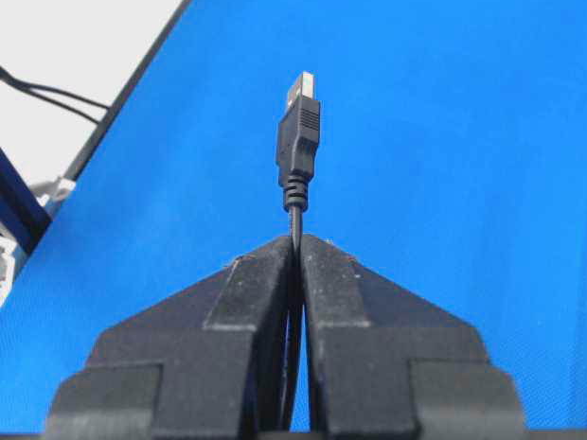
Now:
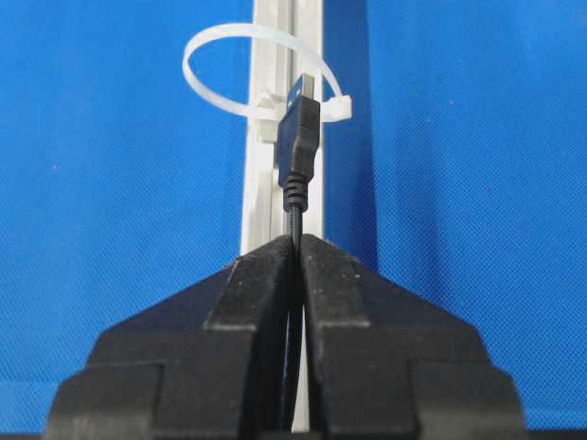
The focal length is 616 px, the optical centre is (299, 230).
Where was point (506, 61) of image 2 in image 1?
out of view
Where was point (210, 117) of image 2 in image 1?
[550, 378]
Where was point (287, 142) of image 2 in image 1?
moved
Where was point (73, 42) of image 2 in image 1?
[415, 253]
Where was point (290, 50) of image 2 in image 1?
out of view
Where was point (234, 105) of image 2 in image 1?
out of view
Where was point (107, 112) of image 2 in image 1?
hidden
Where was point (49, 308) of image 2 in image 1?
out of view
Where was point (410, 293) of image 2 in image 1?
on the gripper
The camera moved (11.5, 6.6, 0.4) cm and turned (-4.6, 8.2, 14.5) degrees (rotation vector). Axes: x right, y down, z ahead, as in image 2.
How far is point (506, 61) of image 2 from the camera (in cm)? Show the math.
In image 1: out of view, so can't triangulate
Estimated depth ≈ 28.4 cm
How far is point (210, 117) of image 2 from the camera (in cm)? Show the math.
In image 1: (550, 378)
Lens distortion: small
Without the rotation = (550, 378) rotated by (4.6, -8.2, -14.5) degrees = (472, 269)
Shift in x = 472 − 210 = 262 px
Pixels from centre = 472 − 299 = 173 px
Depth = (focal length × move right − pixels from centre × move ahead) ÷ shift = (616 × 11.5 − 173 × 0.4) ÷ 262 = (7084 − 69.2) ÷ 262 = 7014.8 ÷ 262 = 26.8 cm
